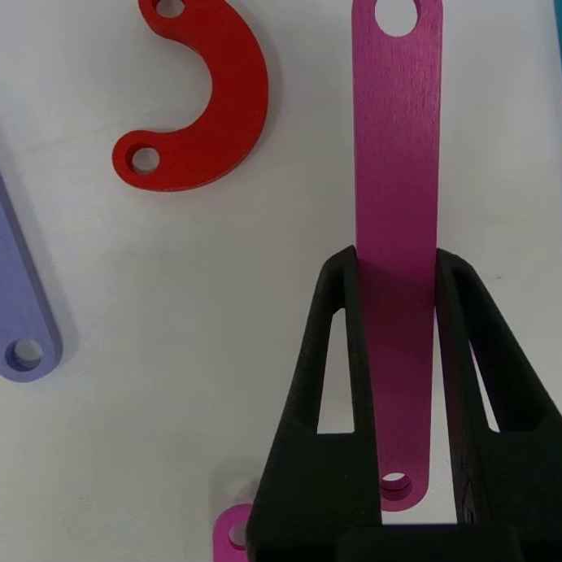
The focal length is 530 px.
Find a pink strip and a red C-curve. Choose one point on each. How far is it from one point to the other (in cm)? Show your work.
Pink strip: pixel (398, 146), depth ≈ 11.2 cm
Red C-curve: pixel (239, 96), depth ≈ 17.0 cm
Offset in the image plane ≈ 5.7 cm
Depth offset = 17.0 - 11.2 = 5.8 cm
Total distance = √(offset in the image plane² + depth offset²) = √(5.7² + 5.8²) = 8.1 cm
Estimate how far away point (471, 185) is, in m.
0.20
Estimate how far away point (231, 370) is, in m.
0.18
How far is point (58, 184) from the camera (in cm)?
16.5
